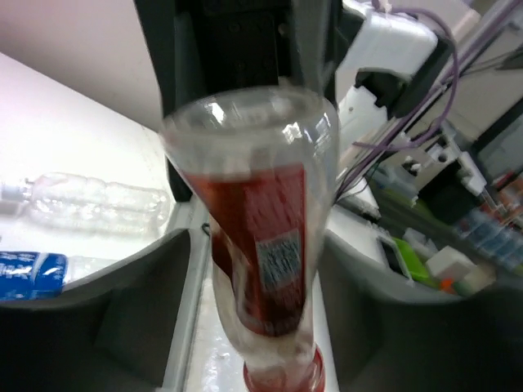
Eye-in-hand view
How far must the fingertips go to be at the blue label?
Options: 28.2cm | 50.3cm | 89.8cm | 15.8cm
28.2cm

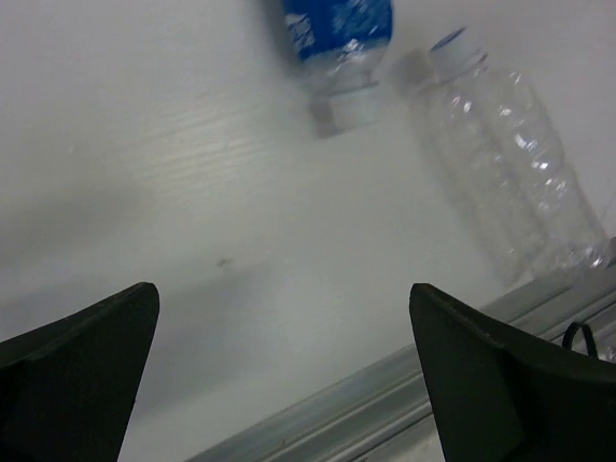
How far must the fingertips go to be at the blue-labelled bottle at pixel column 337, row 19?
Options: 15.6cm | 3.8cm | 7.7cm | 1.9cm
15.6cm

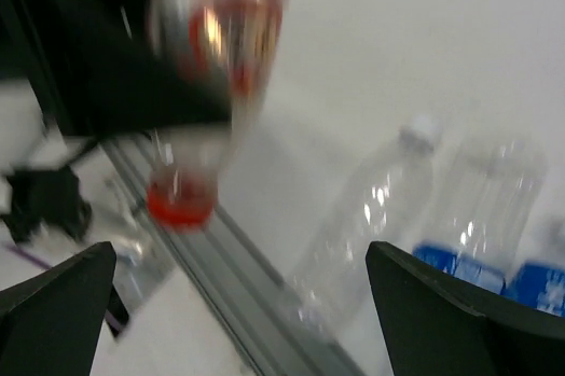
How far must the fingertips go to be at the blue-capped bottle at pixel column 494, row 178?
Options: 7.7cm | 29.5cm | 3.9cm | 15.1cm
29.5cm

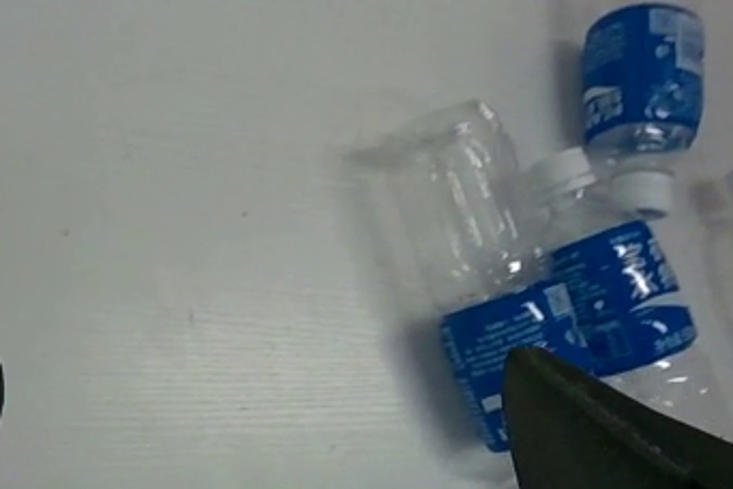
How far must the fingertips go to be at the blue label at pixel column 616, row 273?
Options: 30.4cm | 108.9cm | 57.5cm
30.4cm

